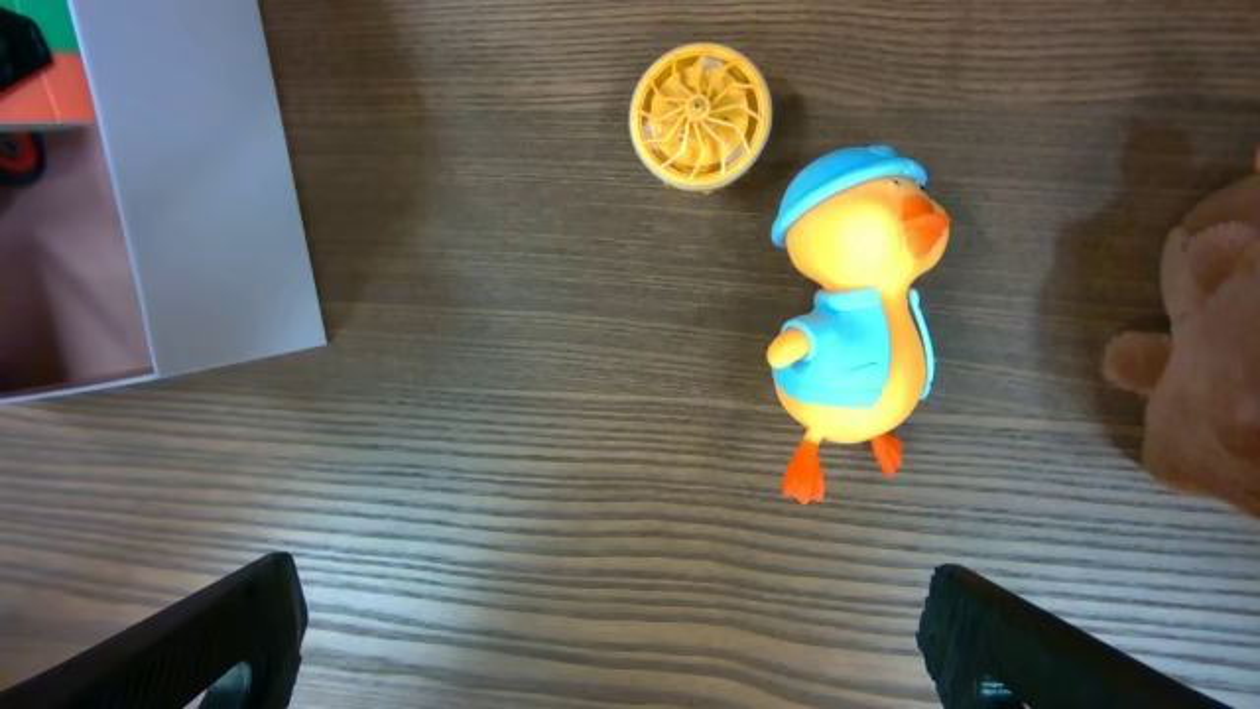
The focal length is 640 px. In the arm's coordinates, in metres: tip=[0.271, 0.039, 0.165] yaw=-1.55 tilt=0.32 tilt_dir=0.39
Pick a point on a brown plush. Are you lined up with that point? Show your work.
Brown plush: at (1192, 367)
Where the gripper would land: (677, 380)
Error right in the picture ≈ 0.170 m
Error up in the picture ≈ 0.015 m
Picture right, in the arm's axes = (cos(yaw), sin(yaw)) = (cos(-1.55), sin(-1.55)) = (0.021, -1.000)
Picture up, in the arm's axes = (-sin(yaw), cos(yaw)) = (1.000, 0.021)
Move = error right * picture right + error up * picture up = 0.170 * (0.021, -1.000) + 0.015 * (1.000, 0.021) = (0.019, -0.170) m
Target = tip + move = (0.271, 0.039) + (0.019, -0.170) = (0.290, -0.131) m
Length of the move = sqrt(0.019^2 + (-0.170)^2) = 0.171 m
Lined up (within 0.02 m)? 0.171 >= 0.02, so no
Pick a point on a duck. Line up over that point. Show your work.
Duck: at (859, 229)
Where the gripper would land: (677, 380)
Error right in the picture ≈ 0.060 m
Error up in the picture ≈ 0.060 m
Picture right, in the arm's axes = (cos(yaw), sin(yaw)) = (cos(-1.55), sin(-1.55)) = (0.021, -1.000)
Picture up, in the arm's axes = (-sin(yaw), cos(yaw)) = (1.000, 0.021)
Move = error right * picture right + error up * picture up = 0.060 * (0.021, -1.000) + 0.060 * (1.000, 0.021) = (0.061, -0.059) m
Target = tip + move = (0.271, 0.039) + (0.061, -0.059) = (0.332, -0.020) m
Length of the move = sqrt(0.061^2 + (-0.059)^2) = 0.085 m
Lined up to begin with (within 0.02 m)? 0.085 >= 0.02, so no
